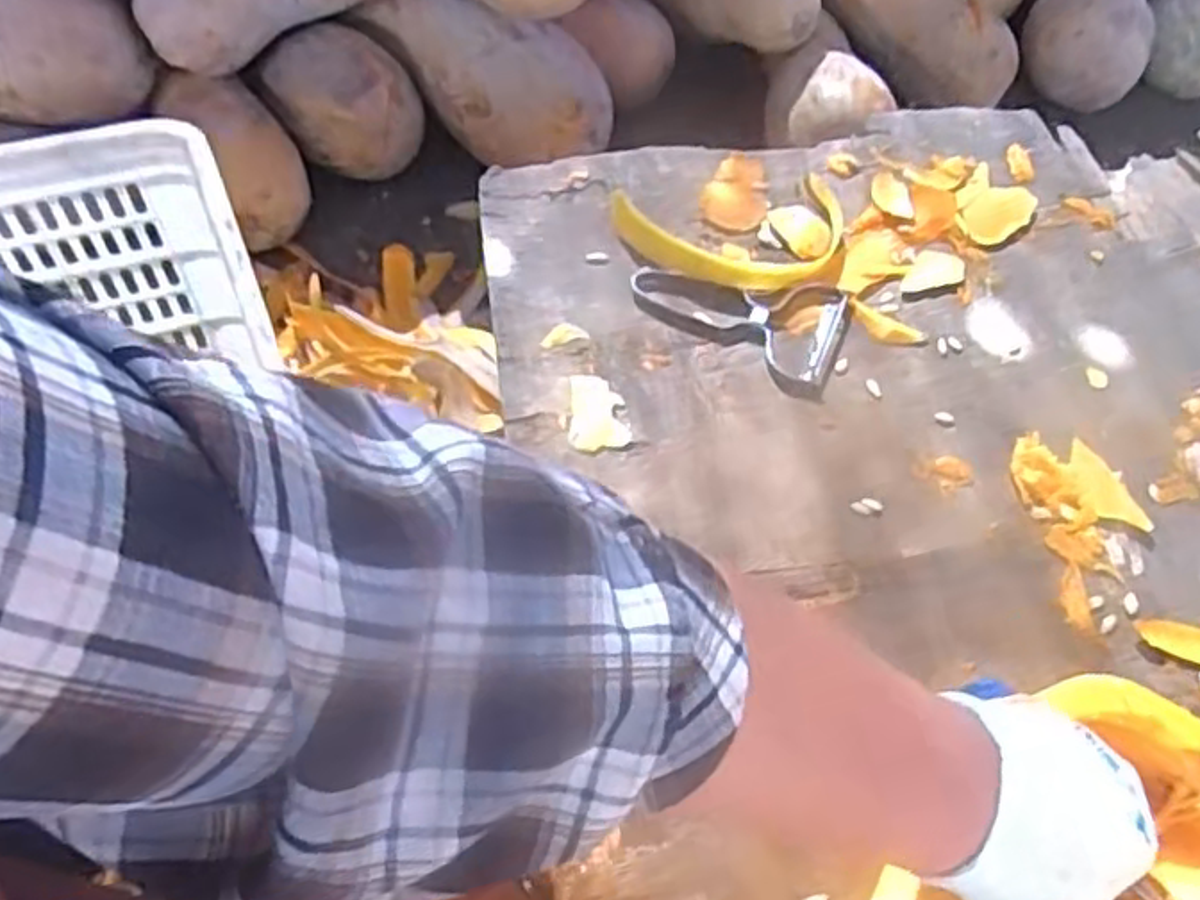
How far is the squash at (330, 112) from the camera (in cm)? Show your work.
Edge pixels: (300, 30), (399, 175)
Real size ≈ 19.7 cm
Apparent size = √((399 - 300)² + (175 - 30)²) = 176 px
Focal length ≈ 1020 px
Distance = focal length × real size / apparent size = 1020 × 19.7 / 176 = 114.2 cm
